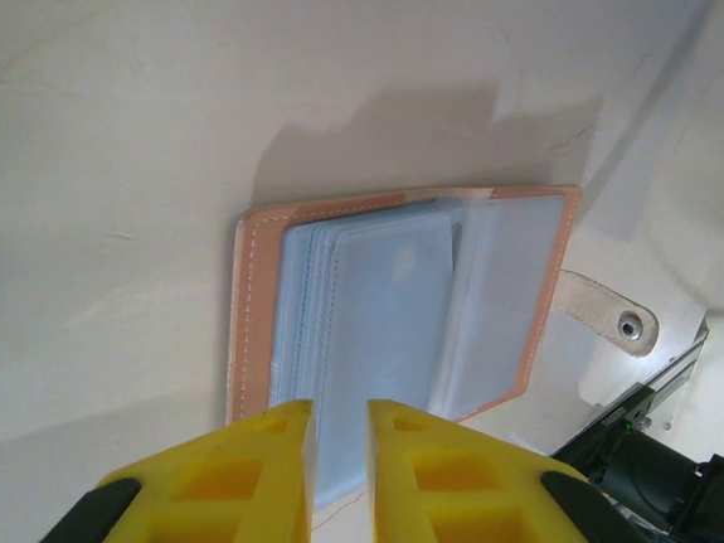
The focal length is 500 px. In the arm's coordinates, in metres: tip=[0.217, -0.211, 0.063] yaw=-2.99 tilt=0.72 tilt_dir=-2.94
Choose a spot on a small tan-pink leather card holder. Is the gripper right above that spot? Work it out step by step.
Small tan-pink leather card holder: pixel (258, 316)
Spot straight below the gripper: (220, 325)
Gap right in the picture ≈ 0.009 m
Gap up in the picture ≈ 0.001 m
Picture right, in the arm's axes = (cos(yaw), sin(yaw)) = (cos(-2.99), sin(-2.99)) = (-0.989, -0.151)
Picture up, in the arm's axes = (-sin(yaw), cos(yaw)) = (0.151, -0.989)
Move = gap right × picture right + gap up × picture up = 0.009 × (-0.989, -0.151) + 0.001 × (0.151, -0.989) = (-0.009, -0.002) m
Goal = tip + move = (0.217, -0.211) + (-0.009, -0.002) = (0.208, -0.213) m
Distance to move = √((-0.009)² + (-0.002)²) = 0.009 m
Lined up (within 0.02 m)? 0.009 < 0.02, so yes
